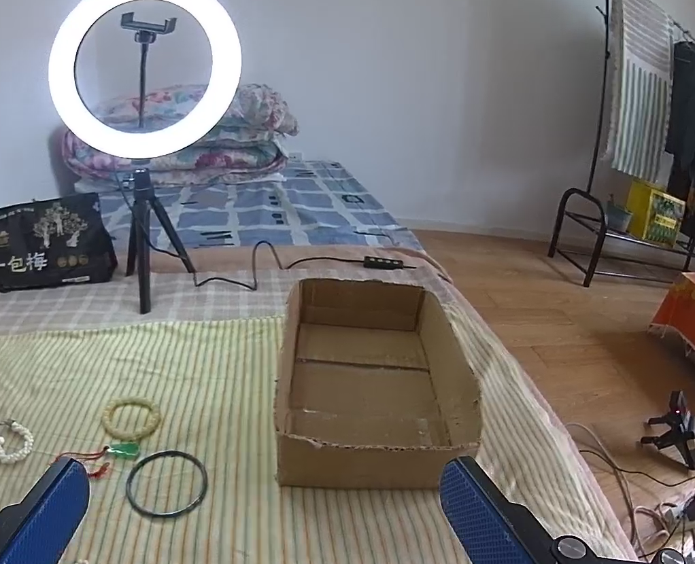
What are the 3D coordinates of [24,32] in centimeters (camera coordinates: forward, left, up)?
(77.2, 84.5, 77.0)

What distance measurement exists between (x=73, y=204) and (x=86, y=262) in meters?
0.10

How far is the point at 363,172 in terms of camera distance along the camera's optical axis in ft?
6.08

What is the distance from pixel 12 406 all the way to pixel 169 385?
183mm

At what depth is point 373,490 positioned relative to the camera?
12.47 inches

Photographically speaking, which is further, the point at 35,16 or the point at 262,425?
the point at 35,16

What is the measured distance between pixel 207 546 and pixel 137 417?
0.16m

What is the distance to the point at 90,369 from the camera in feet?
1.31

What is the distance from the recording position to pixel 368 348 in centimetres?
49.0

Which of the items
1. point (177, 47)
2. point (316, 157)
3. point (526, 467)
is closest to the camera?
point (526, 467)

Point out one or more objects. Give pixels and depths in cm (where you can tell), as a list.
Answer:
- wooden floor (602, 376): 108.8 cm
- clothes rack (668, 111)
- dark bangle (166, 485)

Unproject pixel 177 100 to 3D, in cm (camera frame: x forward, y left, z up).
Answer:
(111.3, 48.3, 57.0)

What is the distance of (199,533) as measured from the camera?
254mm

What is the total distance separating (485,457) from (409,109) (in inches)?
66.23

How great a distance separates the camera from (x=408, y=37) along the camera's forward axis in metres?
1.60

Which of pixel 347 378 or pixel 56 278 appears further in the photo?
pixel 56 278

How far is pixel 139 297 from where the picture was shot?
56.0 cm

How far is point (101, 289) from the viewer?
56.8 cm
